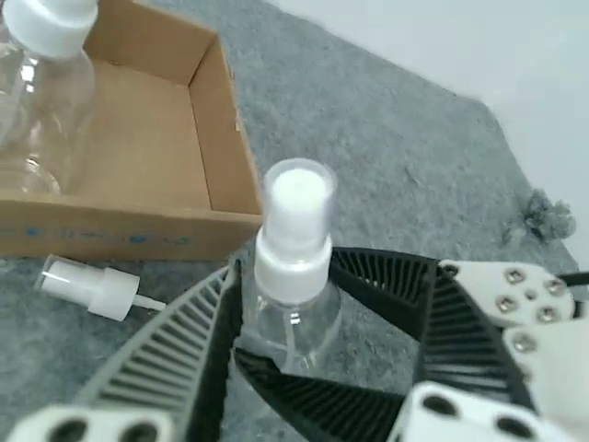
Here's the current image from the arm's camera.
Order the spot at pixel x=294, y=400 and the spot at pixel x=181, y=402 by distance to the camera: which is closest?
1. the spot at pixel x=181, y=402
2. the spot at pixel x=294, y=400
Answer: 1
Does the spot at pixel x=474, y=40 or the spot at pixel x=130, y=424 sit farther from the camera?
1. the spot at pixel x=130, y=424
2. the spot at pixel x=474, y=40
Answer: 2
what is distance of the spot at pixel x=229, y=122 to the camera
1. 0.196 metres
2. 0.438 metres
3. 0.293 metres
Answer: 3
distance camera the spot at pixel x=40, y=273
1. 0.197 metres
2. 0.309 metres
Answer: 1
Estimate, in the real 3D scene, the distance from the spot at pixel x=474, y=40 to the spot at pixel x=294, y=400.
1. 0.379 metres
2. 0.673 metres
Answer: 2
